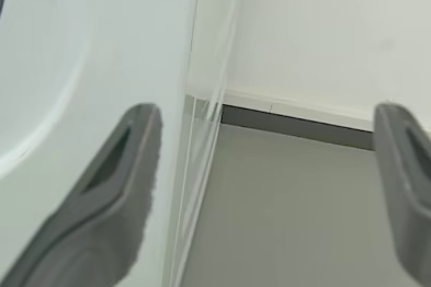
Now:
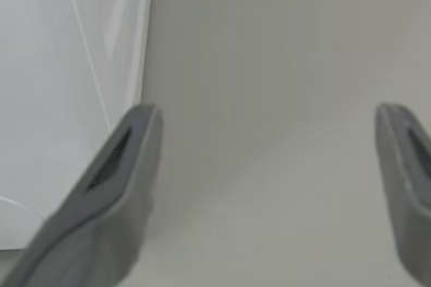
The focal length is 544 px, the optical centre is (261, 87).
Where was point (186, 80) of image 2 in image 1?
[225, 267]
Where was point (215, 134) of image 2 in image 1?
out of view
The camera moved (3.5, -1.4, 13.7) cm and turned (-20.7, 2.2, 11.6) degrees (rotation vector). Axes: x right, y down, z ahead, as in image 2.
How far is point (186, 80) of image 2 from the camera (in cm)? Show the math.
Same point in image 1: (225, 267)
Lens distortion: small
Corrected for the turn = (225, 267) rotated by (20.7, -2.2, -11.6) degrees = (222, 71)
Shift in x = 222 − 186 = 36 px
Pixels from centre = 222 − 261 = -39 px
Depth = (focal length × move right − pixels from centre × move ahead) / shift = (544 × 3.5 − (-39) × 13.7) / 36 = (1904 − (-534.3)) / 36 = 2438.3 / 36 = 67.7 cm
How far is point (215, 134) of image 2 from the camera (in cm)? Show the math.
Same point in image 1: out of view, so can't triangulate
Depth ≈ 61.9 cm
